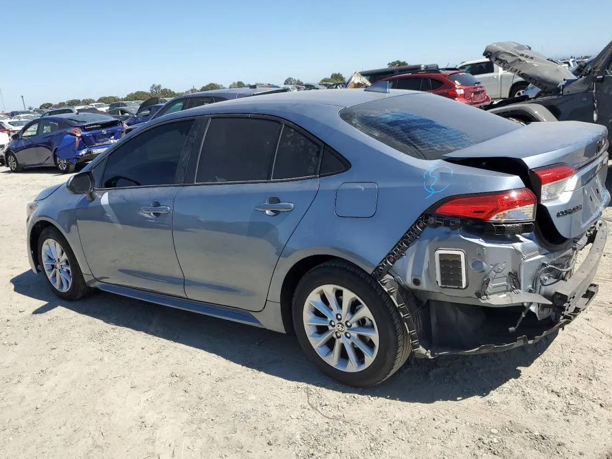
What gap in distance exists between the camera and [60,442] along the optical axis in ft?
10.4

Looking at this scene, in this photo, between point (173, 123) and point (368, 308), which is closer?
point (368, 308)

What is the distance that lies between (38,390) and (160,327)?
3.44ft

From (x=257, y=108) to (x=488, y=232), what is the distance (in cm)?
184

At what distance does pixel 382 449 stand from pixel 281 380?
94cm

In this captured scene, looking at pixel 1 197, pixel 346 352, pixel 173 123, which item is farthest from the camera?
pixel 1 197

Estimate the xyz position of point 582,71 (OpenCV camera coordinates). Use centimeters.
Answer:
(388, -222, 776)

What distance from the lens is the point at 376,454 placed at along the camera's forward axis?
2.79 m

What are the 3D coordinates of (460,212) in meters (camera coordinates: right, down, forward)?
(0.77, -0.09, 2.76)

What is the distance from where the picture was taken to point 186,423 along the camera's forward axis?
3203 millimetres

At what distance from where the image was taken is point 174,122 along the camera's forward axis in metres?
4.23

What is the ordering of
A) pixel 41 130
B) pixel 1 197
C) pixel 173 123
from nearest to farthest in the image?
1. pixel 173 123
2. pixel 1 197
3. pixel 41 130

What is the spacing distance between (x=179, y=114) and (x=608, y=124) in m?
5.64

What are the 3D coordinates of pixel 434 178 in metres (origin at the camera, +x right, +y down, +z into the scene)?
(0.67, -0.27, 2.88)

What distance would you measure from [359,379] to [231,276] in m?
1.10

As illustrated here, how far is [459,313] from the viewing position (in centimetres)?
299

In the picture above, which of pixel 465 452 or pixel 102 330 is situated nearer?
pixel 465 452

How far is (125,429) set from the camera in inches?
127

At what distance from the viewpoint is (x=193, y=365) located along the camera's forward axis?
3858 mm

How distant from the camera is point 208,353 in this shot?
4.03m

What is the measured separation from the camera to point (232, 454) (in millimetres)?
2909

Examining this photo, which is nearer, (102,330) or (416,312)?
(416,312)

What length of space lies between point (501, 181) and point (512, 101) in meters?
6.99
